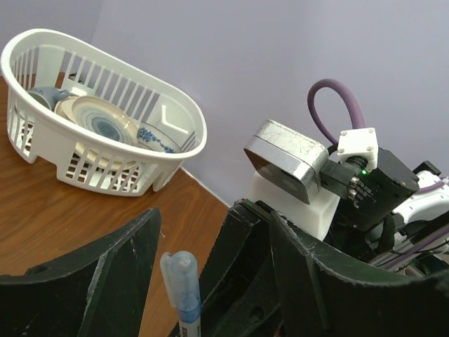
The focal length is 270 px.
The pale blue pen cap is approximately 1.4 cm in width.
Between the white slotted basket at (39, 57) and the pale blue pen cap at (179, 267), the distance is 67.9 cm.
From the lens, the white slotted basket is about 58.6 cm away.
